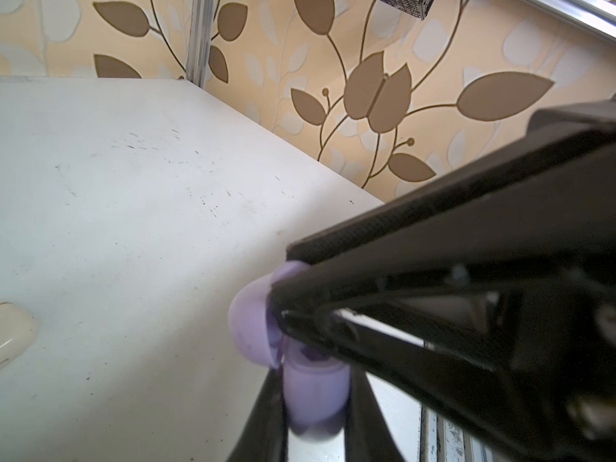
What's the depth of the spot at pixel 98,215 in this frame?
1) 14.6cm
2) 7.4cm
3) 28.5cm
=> 3
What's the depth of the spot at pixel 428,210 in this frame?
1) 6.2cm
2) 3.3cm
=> 1
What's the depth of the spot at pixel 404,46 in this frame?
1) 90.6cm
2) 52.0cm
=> 2
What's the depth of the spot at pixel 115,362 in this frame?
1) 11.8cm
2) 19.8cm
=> 2
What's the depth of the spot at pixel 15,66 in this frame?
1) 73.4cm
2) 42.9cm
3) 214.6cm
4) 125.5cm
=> 2
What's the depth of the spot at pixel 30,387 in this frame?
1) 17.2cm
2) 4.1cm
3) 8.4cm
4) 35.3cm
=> 1
